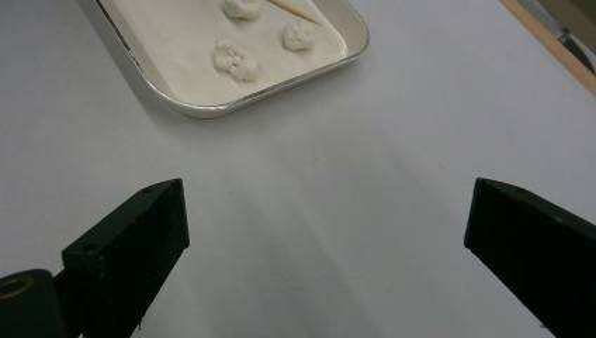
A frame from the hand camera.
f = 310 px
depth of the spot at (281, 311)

133 millimeters

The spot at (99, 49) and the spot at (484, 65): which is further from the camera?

the spot at (484, 65)

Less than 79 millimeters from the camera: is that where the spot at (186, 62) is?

no

